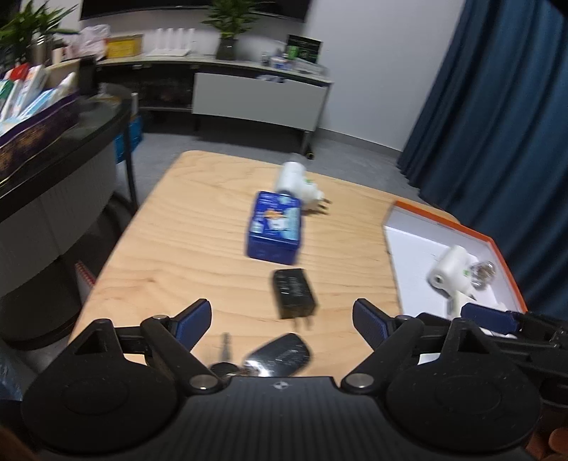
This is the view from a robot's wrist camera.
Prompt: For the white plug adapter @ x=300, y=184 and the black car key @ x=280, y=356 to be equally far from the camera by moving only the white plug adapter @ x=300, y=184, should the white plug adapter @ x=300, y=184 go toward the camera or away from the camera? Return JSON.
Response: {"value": "toward the camera"}

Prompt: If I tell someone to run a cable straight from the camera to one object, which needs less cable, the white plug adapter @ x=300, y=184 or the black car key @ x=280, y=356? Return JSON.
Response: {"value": "the black car key"}

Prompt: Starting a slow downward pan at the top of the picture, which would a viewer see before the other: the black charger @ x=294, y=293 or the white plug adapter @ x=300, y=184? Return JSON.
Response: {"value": "the white plug adapter"}

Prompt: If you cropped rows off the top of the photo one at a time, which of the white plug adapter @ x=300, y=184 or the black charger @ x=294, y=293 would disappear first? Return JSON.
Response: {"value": "the white plug adapter"}

